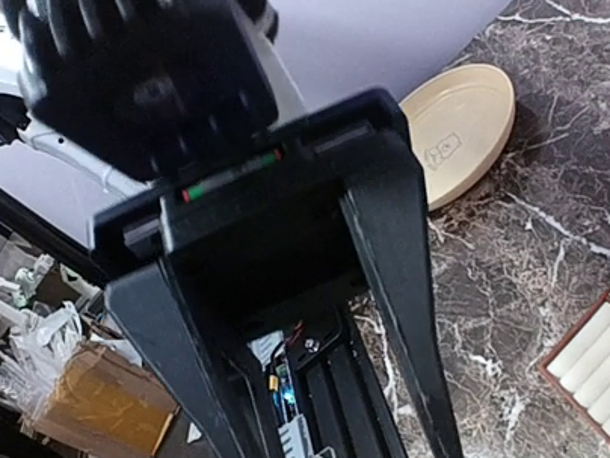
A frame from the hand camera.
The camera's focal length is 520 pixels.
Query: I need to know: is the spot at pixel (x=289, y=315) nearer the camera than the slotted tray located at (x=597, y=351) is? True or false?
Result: true
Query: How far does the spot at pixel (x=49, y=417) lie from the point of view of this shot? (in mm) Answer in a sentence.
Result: From the lens, the spot at pixel (x=49, y=417) is about 507 millimetres away.
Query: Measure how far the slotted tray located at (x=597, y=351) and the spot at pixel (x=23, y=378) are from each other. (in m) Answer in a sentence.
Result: From the slotted tray located at (x=597, y=351) to the spot at pixel (x=23, y=378) it is 0.598 metres.
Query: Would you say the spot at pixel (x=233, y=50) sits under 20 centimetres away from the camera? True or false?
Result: true
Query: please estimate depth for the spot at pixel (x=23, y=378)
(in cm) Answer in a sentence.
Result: Seen from the camera, the spot at pixel (x=23, y=378) lies at a depth of 54.9 centimetres.
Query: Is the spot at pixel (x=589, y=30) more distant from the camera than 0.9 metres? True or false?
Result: false
